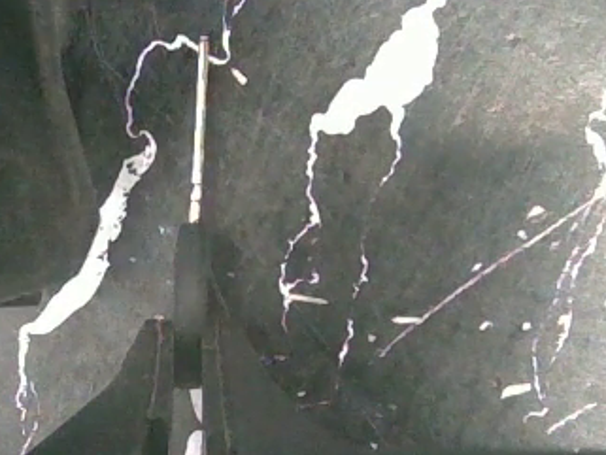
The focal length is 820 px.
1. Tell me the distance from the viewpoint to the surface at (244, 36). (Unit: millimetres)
roughly 153 millimetres
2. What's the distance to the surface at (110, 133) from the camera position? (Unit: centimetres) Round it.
roughly 16 centimetres
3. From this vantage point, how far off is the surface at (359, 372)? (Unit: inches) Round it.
roughly 6 inches
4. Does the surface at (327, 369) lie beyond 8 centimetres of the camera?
yes
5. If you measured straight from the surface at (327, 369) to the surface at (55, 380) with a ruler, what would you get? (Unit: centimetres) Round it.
roughly 6 centimetres
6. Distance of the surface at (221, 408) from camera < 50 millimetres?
no
